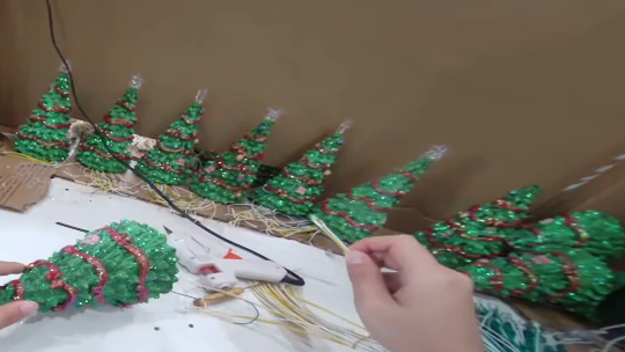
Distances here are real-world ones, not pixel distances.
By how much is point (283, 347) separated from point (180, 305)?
0.341ft

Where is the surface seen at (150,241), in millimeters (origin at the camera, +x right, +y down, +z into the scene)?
(-107, 61, 284)

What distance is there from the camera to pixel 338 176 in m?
0.76

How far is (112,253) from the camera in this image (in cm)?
25.4

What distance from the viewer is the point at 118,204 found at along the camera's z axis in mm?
488

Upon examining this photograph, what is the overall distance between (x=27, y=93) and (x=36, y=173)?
0.26m

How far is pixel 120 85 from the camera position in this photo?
609 millimetres

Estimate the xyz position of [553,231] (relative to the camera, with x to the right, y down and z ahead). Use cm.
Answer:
(31.3, 12.5, 82.9)

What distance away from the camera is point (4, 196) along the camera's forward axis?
0.36 metres

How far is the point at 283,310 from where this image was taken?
416 mm

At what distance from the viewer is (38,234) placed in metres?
0.34

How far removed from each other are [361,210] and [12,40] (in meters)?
0.66

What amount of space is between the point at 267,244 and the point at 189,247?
6.14 inches

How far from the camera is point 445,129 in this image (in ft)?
2.78

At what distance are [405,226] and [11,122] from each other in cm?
74.8

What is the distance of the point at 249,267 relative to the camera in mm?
443

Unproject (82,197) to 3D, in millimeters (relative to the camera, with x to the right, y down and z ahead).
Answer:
(-278, 20, 465)
